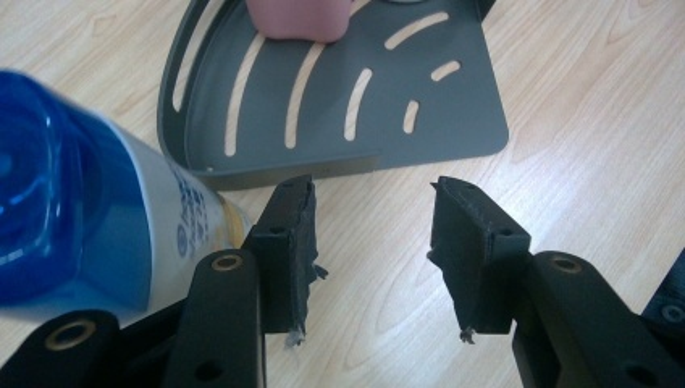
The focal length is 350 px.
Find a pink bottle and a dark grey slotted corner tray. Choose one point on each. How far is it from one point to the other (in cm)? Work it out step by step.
Pink bottle: at (286, 20), depth ≈ 22.3 cm
Dark grey slotted corner tray: at (459, 126), depth ≈ 24.5 cm
Offset across the image ≈ 13.4 cm
Depth offset = 24.5 - 22.3 = 2.2 cm
Total distance = √(offset across the image² + depth offset²) = √(13.4² + 2.2²) = 13.6 cm
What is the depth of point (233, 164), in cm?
23.3
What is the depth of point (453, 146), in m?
0.242
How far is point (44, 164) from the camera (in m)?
0.063
